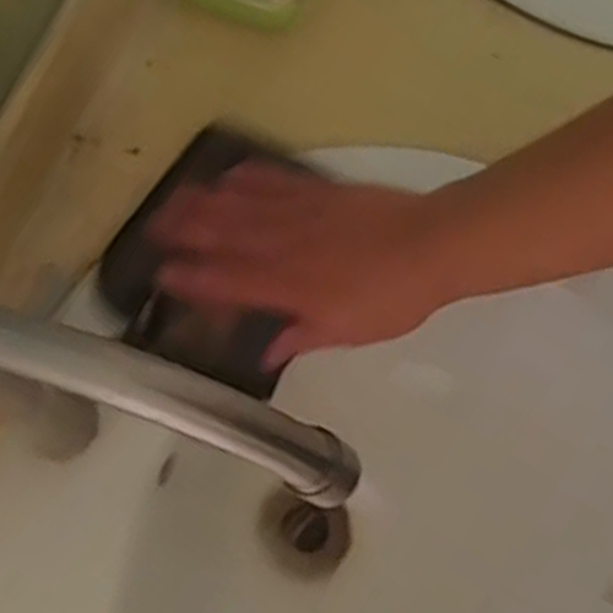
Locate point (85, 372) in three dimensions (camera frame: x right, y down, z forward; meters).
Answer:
(-0.061, 0.018, 0.258)

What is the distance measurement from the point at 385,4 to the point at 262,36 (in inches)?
3.38

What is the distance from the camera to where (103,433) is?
1.790 feet

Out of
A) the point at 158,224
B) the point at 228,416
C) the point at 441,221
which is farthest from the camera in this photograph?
the point at 158,224

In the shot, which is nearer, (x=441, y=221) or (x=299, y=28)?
(x=441, y=221)

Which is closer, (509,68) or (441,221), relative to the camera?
(441,221)

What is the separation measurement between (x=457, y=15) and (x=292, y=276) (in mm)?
226

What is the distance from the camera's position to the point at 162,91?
0.60 meters

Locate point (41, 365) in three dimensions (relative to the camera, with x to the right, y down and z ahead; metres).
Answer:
(-0.074, 0.017, 0.260)

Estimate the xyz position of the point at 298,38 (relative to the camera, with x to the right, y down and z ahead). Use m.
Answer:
(-0.005, -0.176, 0.607)

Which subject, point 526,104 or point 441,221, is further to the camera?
point 526,104

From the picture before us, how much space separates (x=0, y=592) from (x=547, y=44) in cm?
48.0

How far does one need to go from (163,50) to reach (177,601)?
1.132 feet

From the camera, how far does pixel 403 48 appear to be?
0.62 m

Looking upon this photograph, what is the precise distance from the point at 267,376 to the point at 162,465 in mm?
81

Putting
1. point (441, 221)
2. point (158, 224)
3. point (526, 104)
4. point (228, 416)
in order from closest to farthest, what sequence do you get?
1. point (228, 416)
2. point (441, 221)
3. point (158, 224)
4. point (526, 104)

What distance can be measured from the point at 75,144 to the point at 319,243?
177 mm

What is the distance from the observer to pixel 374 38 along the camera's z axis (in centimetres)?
61.5

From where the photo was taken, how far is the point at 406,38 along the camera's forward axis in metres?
0.62

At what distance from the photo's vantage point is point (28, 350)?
0.26 meters

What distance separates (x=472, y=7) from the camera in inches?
24.72

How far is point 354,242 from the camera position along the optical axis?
1.740ft

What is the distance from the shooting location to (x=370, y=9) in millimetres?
617
